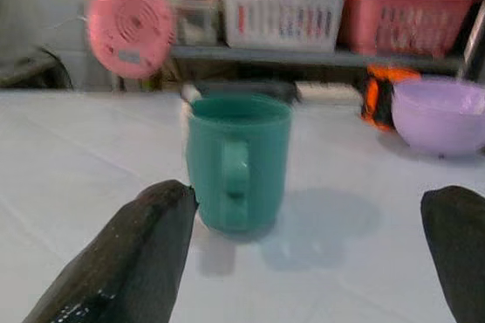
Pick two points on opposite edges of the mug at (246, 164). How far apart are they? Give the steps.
True size ~ 7.4 cm
Opposite edges: (185, 158), (285, 168)
Size in pixels = sqrt((285 - 185)**2 + (168 - 158)**2) = 100 px
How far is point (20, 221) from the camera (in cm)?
28.6
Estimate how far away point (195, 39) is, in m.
0.68
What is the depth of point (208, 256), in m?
0.26
